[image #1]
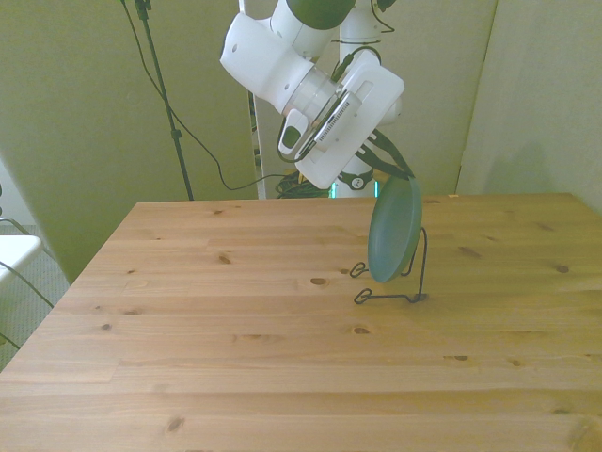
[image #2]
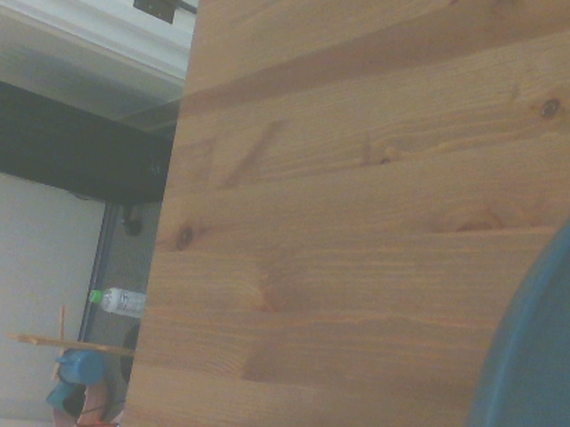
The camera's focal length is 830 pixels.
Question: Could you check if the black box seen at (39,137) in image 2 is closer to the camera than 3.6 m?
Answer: yep

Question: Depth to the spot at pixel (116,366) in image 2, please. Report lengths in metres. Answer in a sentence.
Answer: The distance between the camera and the spot at pixel (116,366) in image 2 comes out to 2.24 m.

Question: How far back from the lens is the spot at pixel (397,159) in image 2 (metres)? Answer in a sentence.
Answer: Looking through the camera, the spot at pixel (397,159) in image 2 is about 0.50 m away.

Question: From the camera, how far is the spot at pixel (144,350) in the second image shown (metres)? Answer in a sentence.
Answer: From the lens, the spot at pixel (144,350) in the second image shown is about 0.68 m away.

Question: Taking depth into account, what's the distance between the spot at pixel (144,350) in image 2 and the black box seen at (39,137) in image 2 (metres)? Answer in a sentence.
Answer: The distance from the spot at pixel (144,350) in image 2 to the black box seen at (39,137) in image 2 is 1.43 m.

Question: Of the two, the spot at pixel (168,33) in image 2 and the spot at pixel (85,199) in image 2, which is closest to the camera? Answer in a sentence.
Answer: Weighing the spot at pixel (168,33) in image 2 against the spot at pixel (85,199) in image 2 for camera distance, the nearer is the spot at pixel (168,33) in image 2.

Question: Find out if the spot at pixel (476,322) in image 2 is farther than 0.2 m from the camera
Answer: yep

